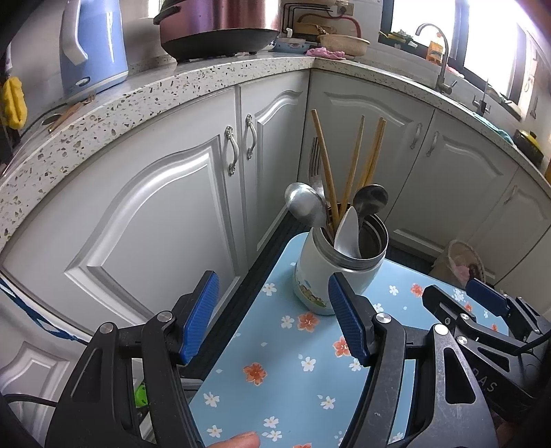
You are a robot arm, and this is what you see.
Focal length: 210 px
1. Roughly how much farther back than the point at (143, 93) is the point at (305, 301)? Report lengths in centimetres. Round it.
11 centimeters
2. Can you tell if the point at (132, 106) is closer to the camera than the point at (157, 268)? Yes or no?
yes
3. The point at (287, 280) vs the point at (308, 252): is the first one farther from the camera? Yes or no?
yes
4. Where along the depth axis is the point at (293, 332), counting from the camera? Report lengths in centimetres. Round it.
26 centimeters
